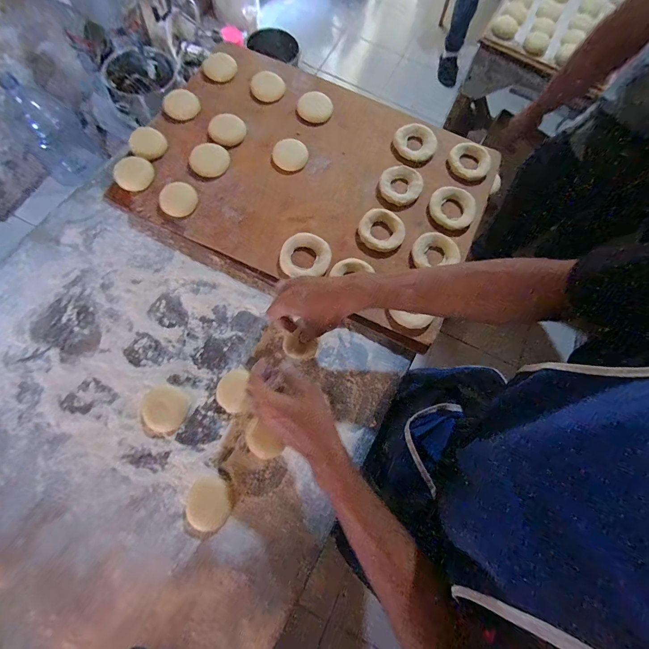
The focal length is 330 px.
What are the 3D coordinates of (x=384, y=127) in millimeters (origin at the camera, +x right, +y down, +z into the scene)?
(113, -372, 623)

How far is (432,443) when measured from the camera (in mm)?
399

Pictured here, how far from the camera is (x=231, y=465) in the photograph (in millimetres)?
455

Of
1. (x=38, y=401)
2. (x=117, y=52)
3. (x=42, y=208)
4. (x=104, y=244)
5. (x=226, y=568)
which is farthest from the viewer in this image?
(x=42, y=208)

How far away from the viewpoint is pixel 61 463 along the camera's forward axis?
43.7 centimetres

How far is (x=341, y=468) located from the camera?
357 mm

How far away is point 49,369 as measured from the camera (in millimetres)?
478

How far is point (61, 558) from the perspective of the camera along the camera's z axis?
408mm

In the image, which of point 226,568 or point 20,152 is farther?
point 20,152

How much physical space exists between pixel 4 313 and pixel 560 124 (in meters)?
1.316

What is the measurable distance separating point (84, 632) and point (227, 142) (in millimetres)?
735

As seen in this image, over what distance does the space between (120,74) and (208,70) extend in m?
1.213

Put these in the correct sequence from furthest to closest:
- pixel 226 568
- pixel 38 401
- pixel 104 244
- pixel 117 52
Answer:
1. pixel 117 52
2. pixel 104 244
3. pixel 38 401
4. pixel 226 568

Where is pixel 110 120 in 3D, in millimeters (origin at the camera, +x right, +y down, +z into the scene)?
(-973, -924, 1499)

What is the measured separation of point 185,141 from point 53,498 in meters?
0.583

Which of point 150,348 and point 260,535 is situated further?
point 150,348

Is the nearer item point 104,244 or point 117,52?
point 104,244

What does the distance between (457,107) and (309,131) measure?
4.475 feet

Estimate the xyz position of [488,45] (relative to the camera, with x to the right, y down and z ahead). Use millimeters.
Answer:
(510, -866, 1026)

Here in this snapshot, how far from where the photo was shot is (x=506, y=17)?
1.001 meters

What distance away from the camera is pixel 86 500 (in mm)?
427

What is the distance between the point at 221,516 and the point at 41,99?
6.310ft

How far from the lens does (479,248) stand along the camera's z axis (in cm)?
59.8
